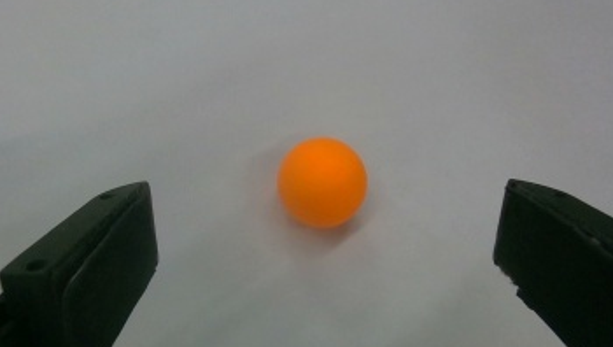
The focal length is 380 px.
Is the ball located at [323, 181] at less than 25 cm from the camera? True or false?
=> true
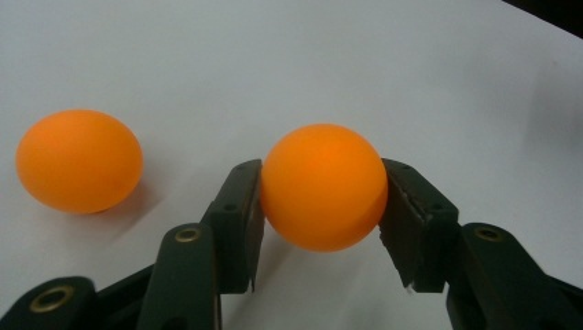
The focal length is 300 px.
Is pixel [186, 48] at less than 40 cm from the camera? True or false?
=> true
